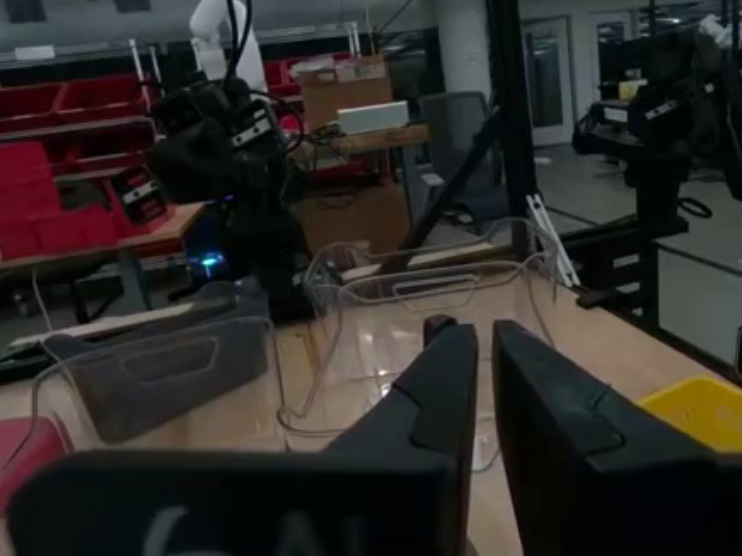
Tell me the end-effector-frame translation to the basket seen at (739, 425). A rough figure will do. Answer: 18 centimetres right, 16 centimetres down and 19 centimetres forward
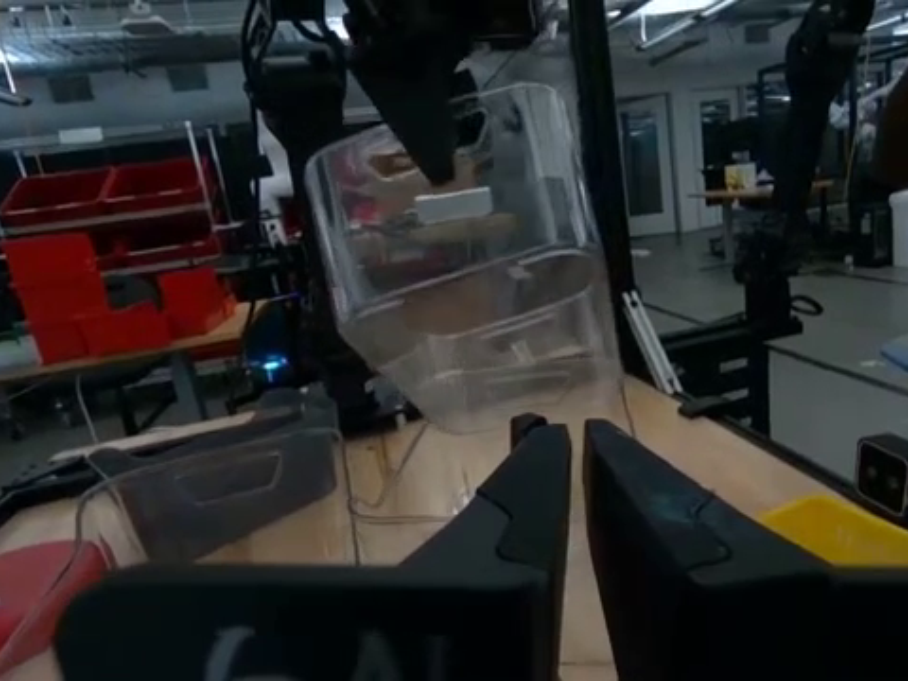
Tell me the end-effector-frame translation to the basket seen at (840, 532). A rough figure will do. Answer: 17 centimetres right, 17 centimetres down and 20 centimetres forward
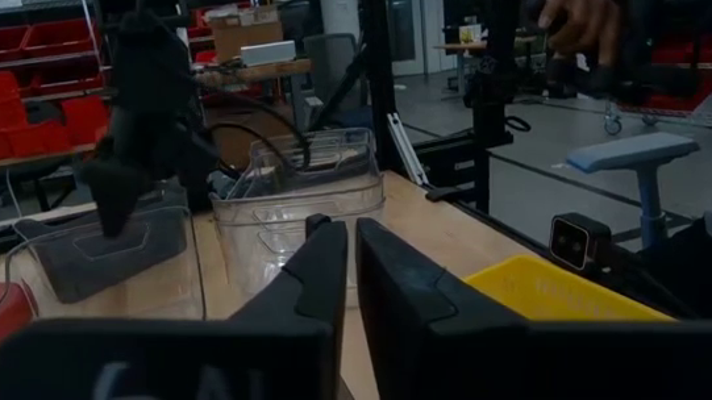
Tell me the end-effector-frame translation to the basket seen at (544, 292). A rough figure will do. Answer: 18 centimetres right, 16 centimetres down and 20 centimetres forward
